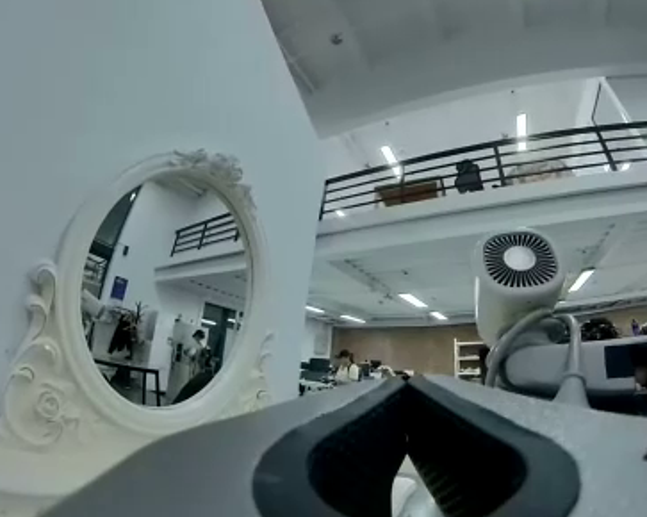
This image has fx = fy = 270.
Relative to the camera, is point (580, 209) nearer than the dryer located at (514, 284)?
no
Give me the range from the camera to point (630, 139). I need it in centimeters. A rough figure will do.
173
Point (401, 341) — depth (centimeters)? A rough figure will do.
650
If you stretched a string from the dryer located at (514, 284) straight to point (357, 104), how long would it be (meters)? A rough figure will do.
4.99
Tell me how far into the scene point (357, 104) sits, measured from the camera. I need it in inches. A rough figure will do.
170
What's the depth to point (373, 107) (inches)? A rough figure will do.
164
